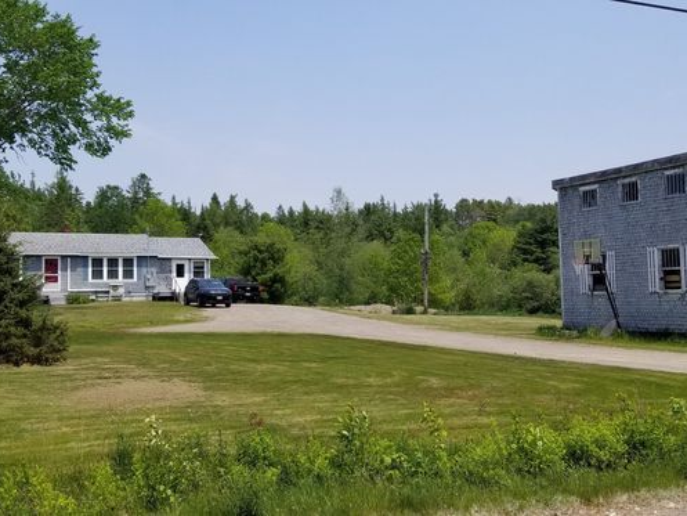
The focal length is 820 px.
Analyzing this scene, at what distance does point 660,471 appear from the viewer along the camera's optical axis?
7.58 meters

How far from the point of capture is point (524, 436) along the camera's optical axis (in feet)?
25.7

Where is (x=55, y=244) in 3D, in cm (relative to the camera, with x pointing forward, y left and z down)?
(5532, 1930, -92)

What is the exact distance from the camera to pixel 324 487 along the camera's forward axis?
681cm

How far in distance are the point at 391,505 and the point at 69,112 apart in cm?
3726

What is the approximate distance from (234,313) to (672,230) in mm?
20754

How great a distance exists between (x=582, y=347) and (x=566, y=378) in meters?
9.25

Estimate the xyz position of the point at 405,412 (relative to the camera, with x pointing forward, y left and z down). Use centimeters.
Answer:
(1138, -86, 214)

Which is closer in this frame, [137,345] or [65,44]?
[137,345]

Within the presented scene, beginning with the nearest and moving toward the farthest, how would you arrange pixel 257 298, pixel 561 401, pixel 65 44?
pixel 561 401, pixel 65 44, pixel 257 298

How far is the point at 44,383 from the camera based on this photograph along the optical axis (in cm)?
1434

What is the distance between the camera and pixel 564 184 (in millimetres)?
32377

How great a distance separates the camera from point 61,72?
1500 inches

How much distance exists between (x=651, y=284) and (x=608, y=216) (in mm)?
3364

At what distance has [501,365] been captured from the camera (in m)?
17.4

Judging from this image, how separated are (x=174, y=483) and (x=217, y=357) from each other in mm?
11819

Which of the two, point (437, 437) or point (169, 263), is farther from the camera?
point (169, 263)

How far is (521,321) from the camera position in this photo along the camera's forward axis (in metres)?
42.2

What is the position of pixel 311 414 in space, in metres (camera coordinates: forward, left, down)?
(11.24, 0.43, 2.13)

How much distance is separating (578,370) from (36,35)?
31180mm

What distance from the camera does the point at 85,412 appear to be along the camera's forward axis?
1131 cm

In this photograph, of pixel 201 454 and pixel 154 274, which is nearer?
pixel 201 454

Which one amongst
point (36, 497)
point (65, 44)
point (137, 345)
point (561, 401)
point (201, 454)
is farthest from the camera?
point (65, 44)
